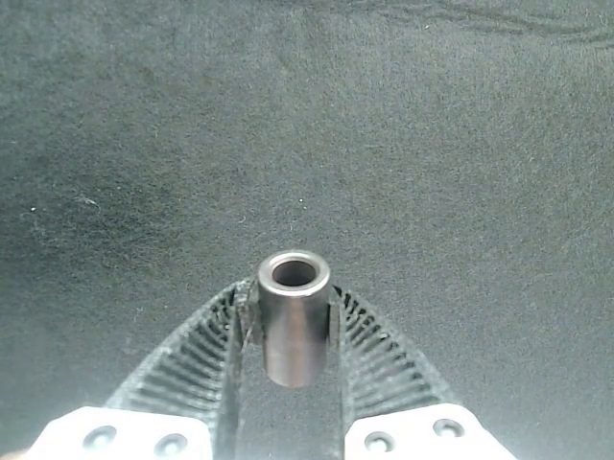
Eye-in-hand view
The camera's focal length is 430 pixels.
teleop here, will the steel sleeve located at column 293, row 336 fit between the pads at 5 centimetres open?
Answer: yes
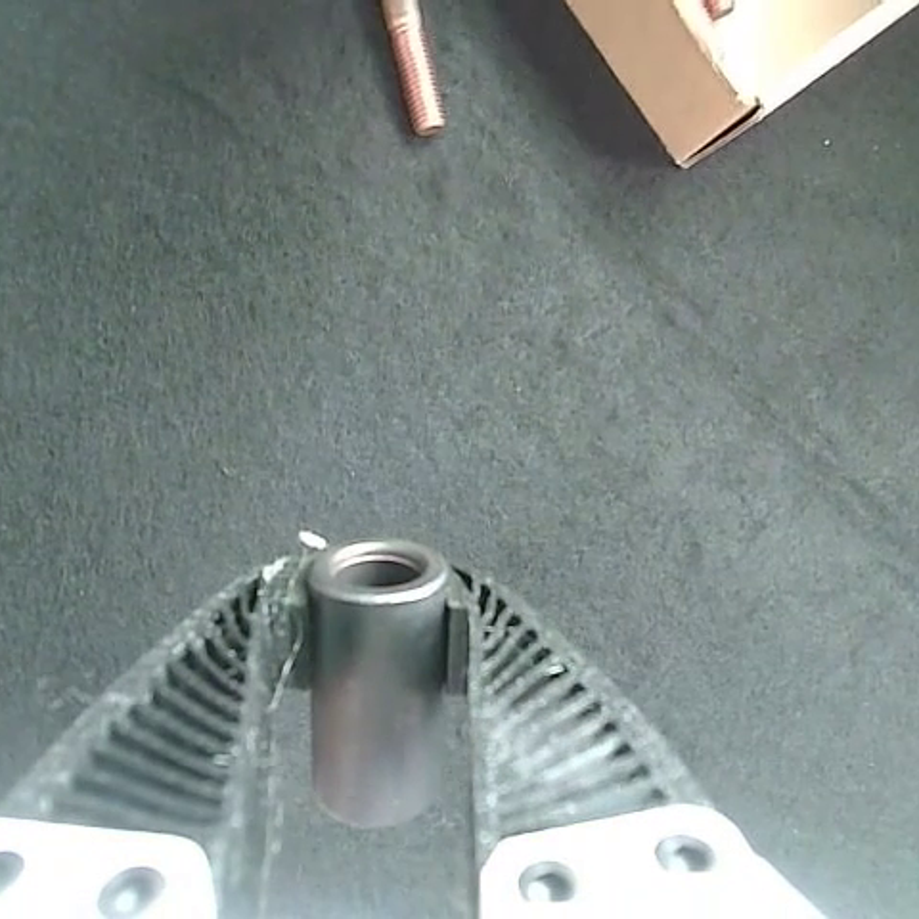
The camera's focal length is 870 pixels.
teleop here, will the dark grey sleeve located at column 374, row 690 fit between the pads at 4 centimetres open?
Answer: yes
